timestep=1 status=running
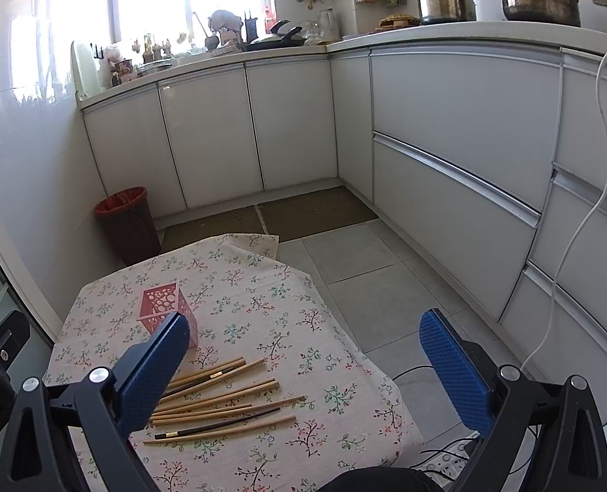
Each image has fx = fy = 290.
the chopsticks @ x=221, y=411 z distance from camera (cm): 35.6
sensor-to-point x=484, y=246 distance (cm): 61.7
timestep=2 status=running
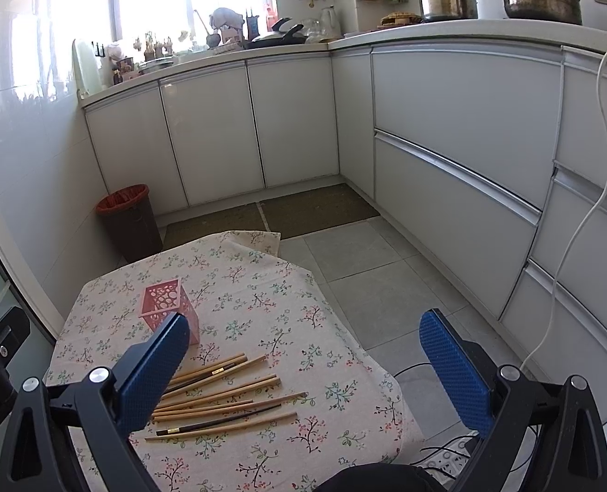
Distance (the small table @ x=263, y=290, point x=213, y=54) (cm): 156.5
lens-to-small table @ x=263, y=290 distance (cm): 56.9
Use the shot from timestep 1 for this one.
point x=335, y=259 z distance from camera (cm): 105.8
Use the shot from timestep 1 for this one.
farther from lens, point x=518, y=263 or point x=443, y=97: point x=443, y=97
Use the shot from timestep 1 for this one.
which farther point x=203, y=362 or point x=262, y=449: point x=203, y=362
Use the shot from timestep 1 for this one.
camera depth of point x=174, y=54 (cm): 136.9
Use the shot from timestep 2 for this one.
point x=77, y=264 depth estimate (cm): 81.7
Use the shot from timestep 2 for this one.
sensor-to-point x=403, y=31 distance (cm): 59.8
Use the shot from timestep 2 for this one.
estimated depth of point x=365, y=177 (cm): 120.8
